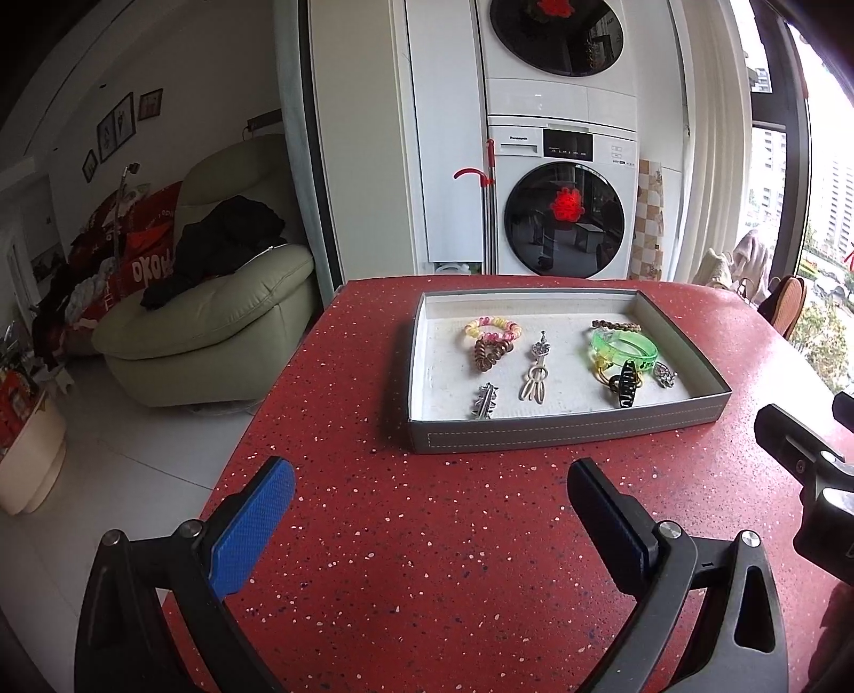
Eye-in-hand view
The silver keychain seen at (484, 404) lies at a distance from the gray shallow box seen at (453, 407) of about three centimetres.
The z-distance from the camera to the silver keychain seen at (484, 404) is twenty-seven centimetres.
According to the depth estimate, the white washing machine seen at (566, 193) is one hundred five centimetres from the camera.
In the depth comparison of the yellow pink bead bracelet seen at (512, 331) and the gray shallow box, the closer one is the gray shallow box.
